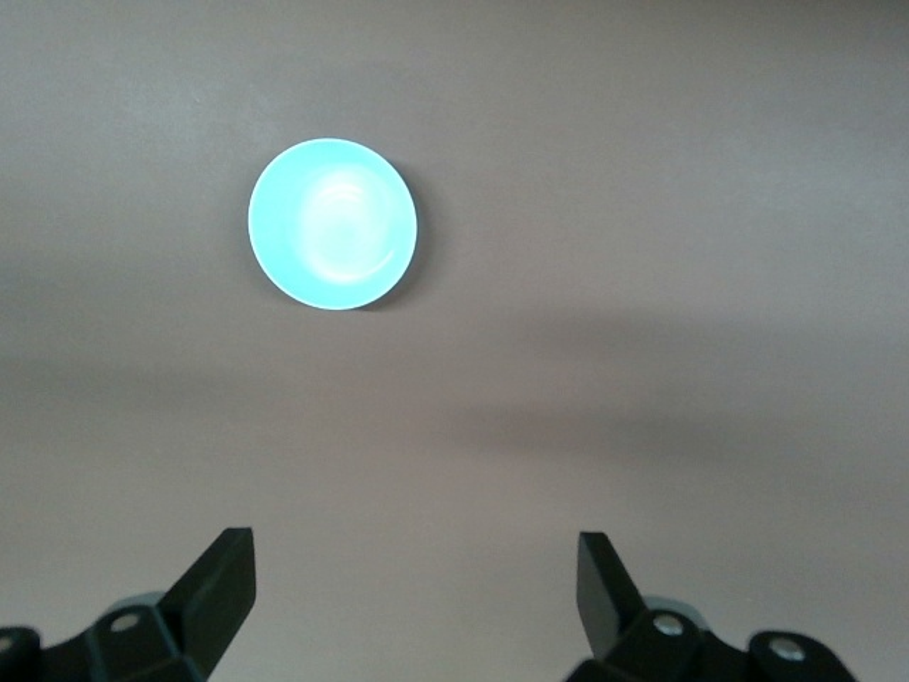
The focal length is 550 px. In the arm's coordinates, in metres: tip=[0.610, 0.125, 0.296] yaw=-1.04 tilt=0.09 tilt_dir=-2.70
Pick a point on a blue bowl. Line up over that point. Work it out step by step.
Blue bowl: at (333, 222)
Spot straight below the gripper: (444, 342)
Offset right in the picture ≈ -0.084 m
Offset up in the picture ≈ 0.099 m
Picture right, in the arm's axes = (cos(yaw), sin(yaw)) = (cos(-1.04), sin(-1.04)) = (0.506, -0.862)
Picture up, in the arm's axes = (-sin(yaw), cos(yaw)) = (0.862, 0.506)
Move = offset right · picture right + offset up · picture up = -0.084 · (0.506, -0.862) + 0.099 · (0.862, 0.506) = (0.043, 0.123) m
Goal = tip + move = (0.610, 0.125) + (0.043, 0.123) = (0.653, 0.248) m
Length of the move = √(0.043² + 0.123²) = 0.130 m
Already lined up (within 0.02 m)? 0.130 ≥ 0.02, so no
